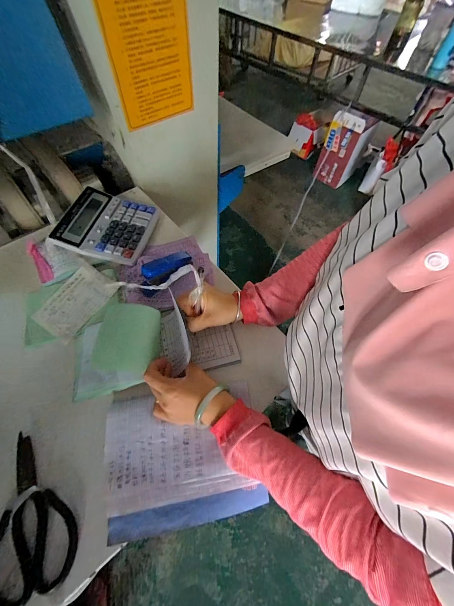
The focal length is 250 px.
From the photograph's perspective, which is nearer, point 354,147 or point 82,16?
point 82,16

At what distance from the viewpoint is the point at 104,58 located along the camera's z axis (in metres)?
0.41

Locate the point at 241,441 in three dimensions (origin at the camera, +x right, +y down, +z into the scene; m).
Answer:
(0.018, 0.170, 0.309)

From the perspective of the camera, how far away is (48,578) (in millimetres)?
283

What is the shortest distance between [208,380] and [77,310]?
0.867 ft

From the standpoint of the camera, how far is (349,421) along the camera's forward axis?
204mm

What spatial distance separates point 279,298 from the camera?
40.3 centimetres

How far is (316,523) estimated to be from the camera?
10.08 inches

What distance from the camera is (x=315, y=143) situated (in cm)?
207.1

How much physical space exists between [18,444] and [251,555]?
1.04 metres

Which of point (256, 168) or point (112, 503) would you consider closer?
point (112, 503)

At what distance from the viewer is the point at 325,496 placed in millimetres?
261

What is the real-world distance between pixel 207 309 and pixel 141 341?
114 mm

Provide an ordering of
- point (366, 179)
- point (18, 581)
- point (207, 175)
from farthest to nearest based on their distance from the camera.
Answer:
point (366, 179) > point (207, 175) > point (18, 581)

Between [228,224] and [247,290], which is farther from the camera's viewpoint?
[228,224]

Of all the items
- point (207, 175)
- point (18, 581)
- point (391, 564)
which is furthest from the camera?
point (207, 175)

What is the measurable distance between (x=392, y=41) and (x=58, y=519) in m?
2.53

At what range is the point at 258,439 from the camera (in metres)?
0.30

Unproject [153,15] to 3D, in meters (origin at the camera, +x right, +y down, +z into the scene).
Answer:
(-0.120, -0.467, 0.408)

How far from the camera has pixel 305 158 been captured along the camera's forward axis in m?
2.17

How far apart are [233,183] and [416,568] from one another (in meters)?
1.10

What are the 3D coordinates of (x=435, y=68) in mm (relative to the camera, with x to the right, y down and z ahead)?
(1172, -1321, 1416)

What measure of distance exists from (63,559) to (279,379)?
0.34 metres
